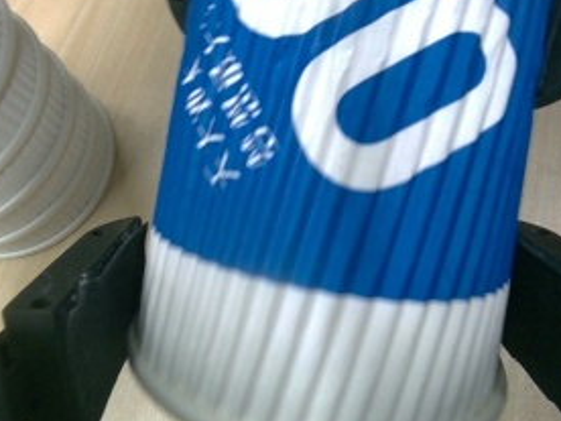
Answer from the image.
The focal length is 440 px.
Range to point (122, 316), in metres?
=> 0.081
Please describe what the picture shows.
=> A ribbed cup with a printed band and white lettering is positioned between two dark gripper jaws, with another pale ribbed object beside it on a light surface.
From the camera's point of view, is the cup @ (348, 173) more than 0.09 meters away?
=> Nope
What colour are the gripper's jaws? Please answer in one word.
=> Black
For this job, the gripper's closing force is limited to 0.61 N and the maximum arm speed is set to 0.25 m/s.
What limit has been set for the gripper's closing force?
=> 0.61 N
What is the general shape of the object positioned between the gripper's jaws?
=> A tapered, ribbed cylinder
